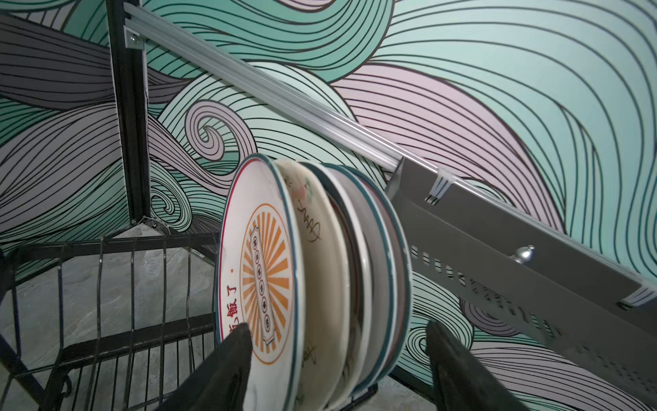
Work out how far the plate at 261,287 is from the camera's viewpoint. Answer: around 7.1 inches
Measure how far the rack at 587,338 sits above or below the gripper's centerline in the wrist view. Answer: down 4.0 inches
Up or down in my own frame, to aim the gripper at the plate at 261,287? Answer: down
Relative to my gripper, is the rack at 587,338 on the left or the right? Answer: right
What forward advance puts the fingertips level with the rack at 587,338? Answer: around 2.8 inches
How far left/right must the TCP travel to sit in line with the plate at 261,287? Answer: left 2.3 inches
